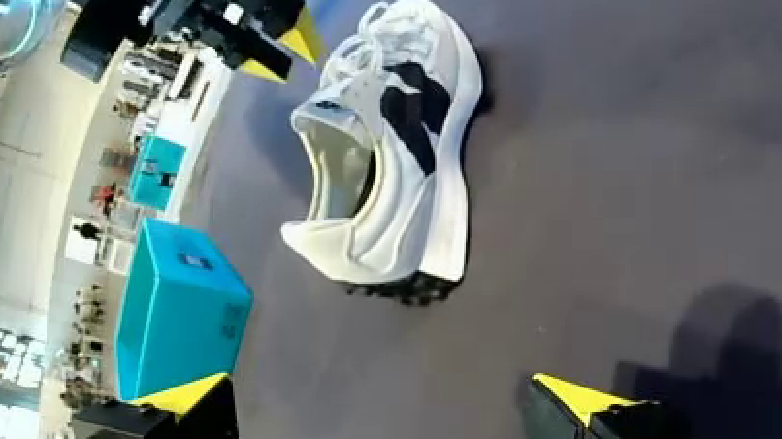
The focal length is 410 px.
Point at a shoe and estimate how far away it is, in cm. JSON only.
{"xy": [379, 129], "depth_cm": 27.5}
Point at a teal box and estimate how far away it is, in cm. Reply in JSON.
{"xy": [185, 309], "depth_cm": 48.9}
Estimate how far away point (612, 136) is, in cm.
23.0
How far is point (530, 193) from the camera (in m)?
0.27
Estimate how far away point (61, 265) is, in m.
6.01
